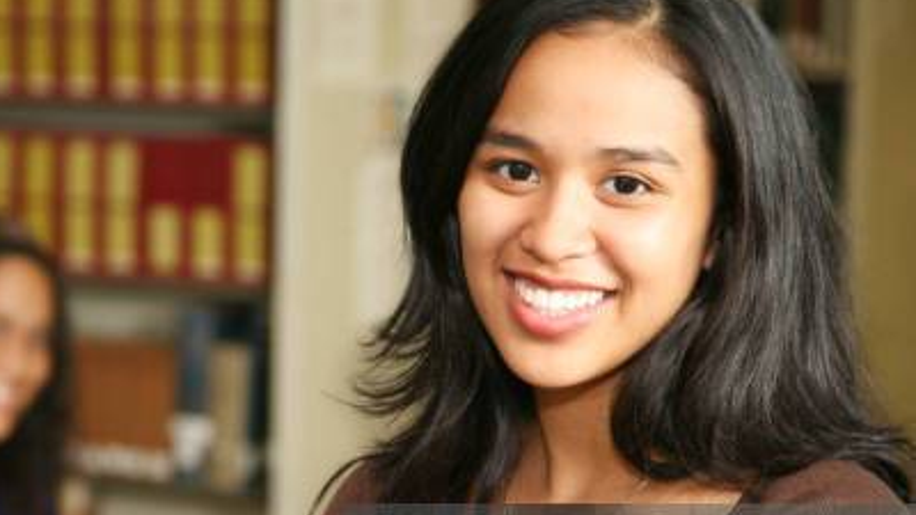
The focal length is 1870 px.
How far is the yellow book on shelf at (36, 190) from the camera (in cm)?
405.1
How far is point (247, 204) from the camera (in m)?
3.928
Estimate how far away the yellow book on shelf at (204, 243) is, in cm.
397.1
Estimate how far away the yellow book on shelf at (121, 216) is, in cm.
402.0
